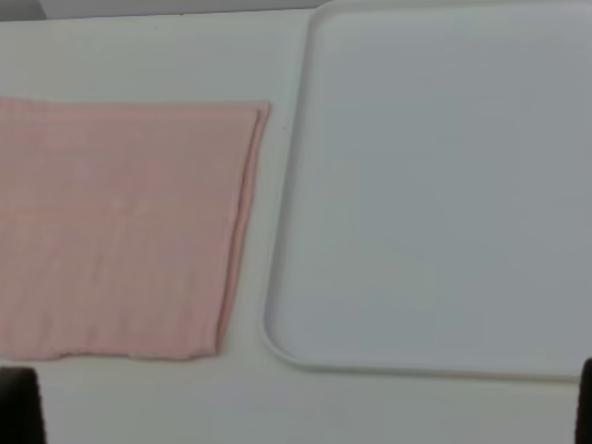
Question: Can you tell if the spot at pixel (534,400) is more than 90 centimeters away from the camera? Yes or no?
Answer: No

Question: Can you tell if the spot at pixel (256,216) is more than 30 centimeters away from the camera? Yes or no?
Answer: Yes

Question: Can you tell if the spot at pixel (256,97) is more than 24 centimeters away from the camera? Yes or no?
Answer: Yes

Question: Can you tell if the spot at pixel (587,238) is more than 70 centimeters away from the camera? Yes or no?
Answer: No

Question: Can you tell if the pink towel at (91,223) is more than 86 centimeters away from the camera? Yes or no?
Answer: No

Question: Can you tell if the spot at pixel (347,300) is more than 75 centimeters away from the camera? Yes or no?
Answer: No

